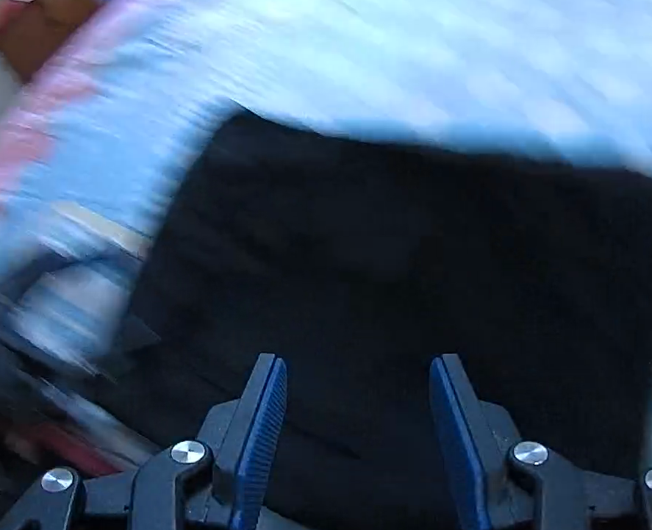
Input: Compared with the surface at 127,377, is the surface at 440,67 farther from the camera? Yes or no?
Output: yes
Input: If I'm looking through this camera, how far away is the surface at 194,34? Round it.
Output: 53cm
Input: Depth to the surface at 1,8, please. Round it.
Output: 144cm
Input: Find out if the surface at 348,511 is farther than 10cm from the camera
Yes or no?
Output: yes
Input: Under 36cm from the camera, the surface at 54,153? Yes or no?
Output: no
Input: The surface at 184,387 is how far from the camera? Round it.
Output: 23cm
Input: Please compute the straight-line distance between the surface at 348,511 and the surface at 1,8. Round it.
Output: 236cm
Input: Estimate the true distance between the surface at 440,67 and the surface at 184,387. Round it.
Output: 28cm
